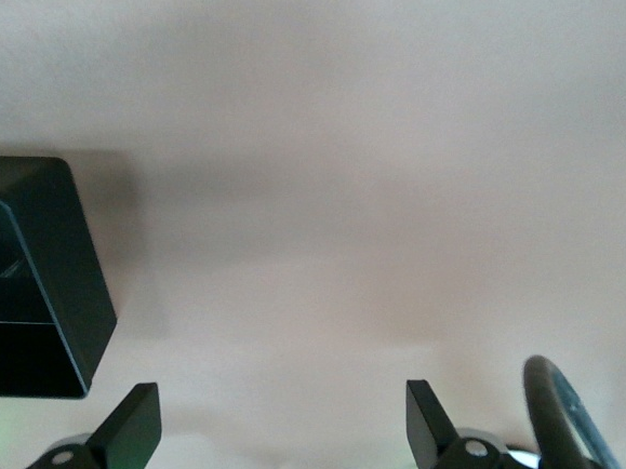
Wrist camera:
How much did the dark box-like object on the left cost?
The photo doesn't show what it cost, so I can't tell.

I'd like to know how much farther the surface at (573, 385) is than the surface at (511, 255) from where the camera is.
10.4 centimetres.

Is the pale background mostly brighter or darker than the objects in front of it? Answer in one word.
Brighter

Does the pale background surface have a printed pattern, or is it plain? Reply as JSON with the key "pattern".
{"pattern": "plain"}

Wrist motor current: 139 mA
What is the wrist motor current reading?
139 mA

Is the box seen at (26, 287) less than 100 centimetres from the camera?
Yes.

